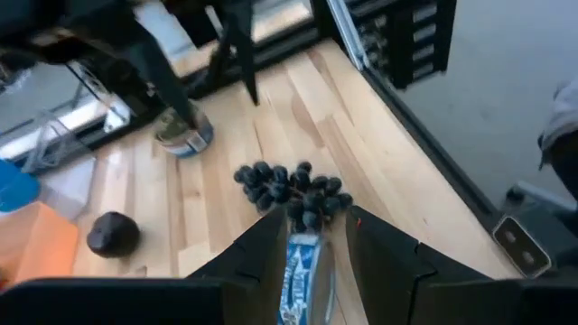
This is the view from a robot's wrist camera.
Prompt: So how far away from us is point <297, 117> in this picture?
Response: Estimated at 17.0 inches.

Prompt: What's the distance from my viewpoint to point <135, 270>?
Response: Maybe 14.4 inches.

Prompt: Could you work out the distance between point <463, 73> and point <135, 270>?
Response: Looks like 64.5 inches.

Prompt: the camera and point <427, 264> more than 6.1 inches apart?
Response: No

